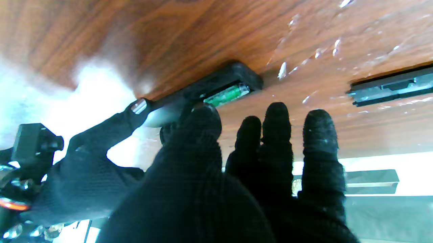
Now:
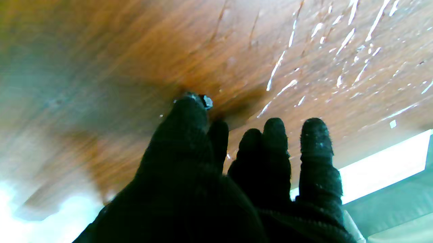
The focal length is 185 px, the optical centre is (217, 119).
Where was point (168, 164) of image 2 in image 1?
on the gripper
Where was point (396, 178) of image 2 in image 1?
out of view
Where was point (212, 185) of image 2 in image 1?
on the gripper
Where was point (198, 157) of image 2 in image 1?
on the gripper
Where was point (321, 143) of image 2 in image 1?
moved
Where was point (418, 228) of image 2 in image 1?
out of view
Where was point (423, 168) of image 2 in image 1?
out of view
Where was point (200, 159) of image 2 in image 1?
on the gripper
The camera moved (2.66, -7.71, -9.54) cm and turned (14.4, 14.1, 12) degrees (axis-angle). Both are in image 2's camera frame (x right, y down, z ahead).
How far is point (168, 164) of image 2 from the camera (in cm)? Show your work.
In image 1: it moves with the camera, so can't triangulate
Depth ~ 6.9 cm
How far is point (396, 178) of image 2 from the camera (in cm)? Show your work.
In image 1: out of view, so can't triangulate
Depth ~ 44.8 cm
